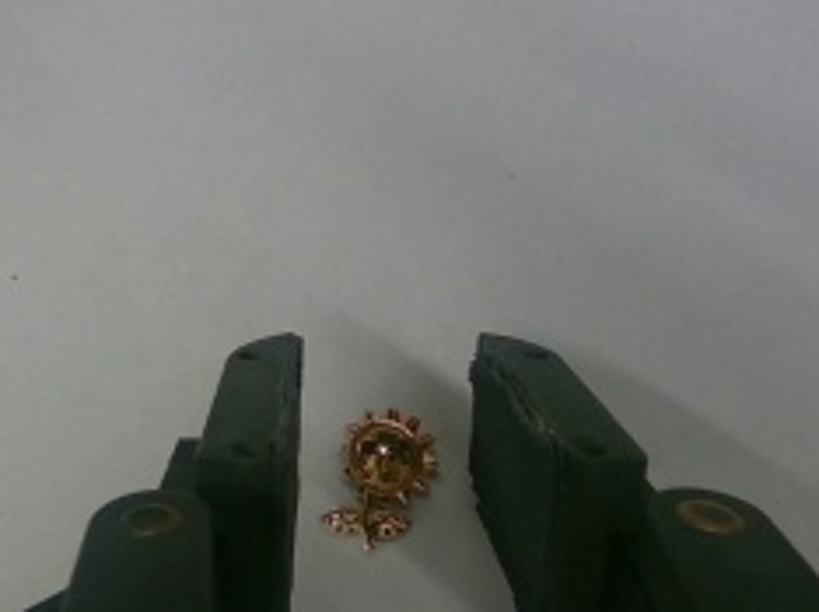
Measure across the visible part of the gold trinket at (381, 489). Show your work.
Real size ≈ 2.1 cm
Edge pixels: (365, 547), (402, 415)
Apparent size = sqrt((402 - 365)^2 + (547 - 415)^2) = 137 px
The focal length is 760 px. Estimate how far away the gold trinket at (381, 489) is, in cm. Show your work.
Distance from the camera = focal length * real size / apparent size = 760 * 2.1 / 137 = 11.6 cm
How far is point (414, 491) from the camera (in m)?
0.117
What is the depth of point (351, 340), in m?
0.123
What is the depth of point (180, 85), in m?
0.138
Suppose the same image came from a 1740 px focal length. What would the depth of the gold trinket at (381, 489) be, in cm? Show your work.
Distance from the camera = focal length * real size / apparent size = 1740 * 2.1 / 137 = 26.7 cm
